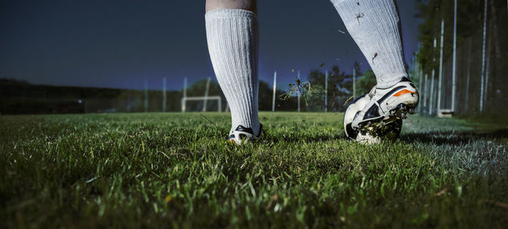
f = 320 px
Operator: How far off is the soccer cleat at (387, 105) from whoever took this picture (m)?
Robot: 0.902 m
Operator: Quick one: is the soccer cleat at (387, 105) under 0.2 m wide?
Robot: yep
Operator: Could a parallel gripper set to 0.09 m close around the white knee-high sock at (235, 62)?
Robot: nope
